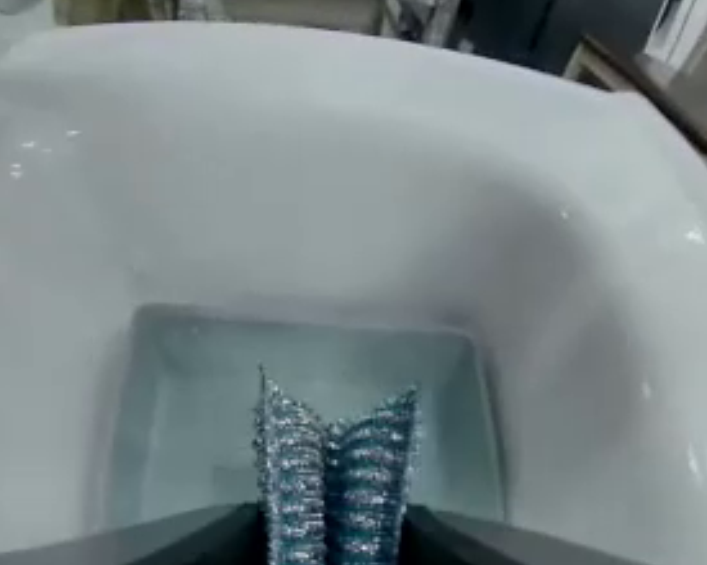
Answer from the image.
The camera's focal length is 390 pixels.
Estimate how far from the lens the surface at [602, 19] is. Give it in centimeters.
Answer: I'd say 71.8 cm.
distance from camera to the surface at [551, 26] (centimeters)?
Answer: Its depth is about 73.7 cm.
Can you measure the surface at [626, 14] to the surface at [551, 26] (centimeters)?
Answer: Around 19.7 cm, point to point.
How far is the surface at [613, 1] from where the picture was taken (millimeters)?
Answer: Estimated at 683 mm.
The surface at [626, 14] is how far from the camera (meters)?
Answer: The camera is 0.704 m from the surface at [626, 14].
